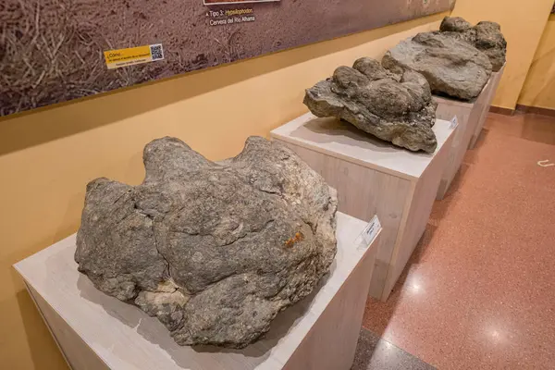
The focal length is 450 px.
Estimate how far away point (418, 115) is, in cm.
145.2
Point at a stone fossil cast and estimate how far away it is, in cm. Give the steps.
Pixel: (210, 239)
Opposite edges: (77, 250), (334, 229)
Apparent size = √((334 − 77)² + (250 − 229)²) = 258 px
True size ≈ 49.4 cm
Depth = focal length × true size ÷ apparent size = 450 × 49.4 ÷ 258 = 86.2 cm
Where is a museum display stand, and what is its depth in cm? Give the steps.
Pixel: (375, 183)
Opposite edges: (310, 113), (421, 235)
Apparent size = √((421 − 310)² + (235 − 113)²) = 165 px
True size ≈ 54.4 cm
Depth = focal length × true size ÷ apparent size = 450 × 54.4 ÷ 165 = 148.4 cm
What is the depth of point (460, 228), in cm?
202.6
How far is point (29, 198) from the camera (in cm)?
100.7
